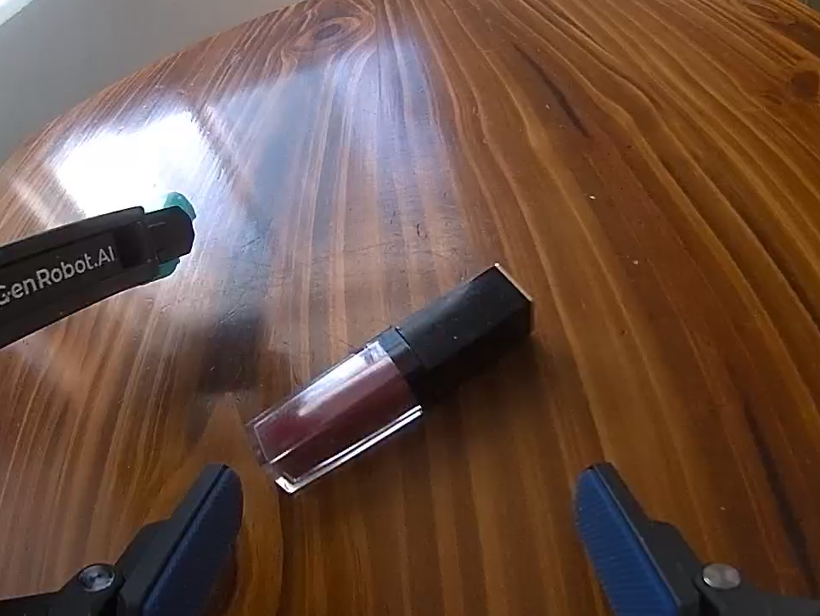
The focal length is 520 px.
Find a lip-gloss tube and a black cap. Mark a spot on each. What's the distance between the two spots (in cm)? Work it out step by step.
Lip-gloss tube: at (372, 394), depth: about 14.5 cm
Black cap: at (461, 332), depth: about 14.6 cm
Gap in the image plane: about 3.0 cm
Depth gap = 14.6 - 14.5 = 0.1 cm
Total distance = sqrt(gap in the image plane^2 + depth gap^2) = sqrt(3.0^2 + 0.1^2) = 3.0 cm
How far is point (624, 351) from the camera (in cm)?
15.1
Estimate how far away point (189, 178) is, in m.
0.30
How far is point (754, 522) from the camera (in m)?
0.11
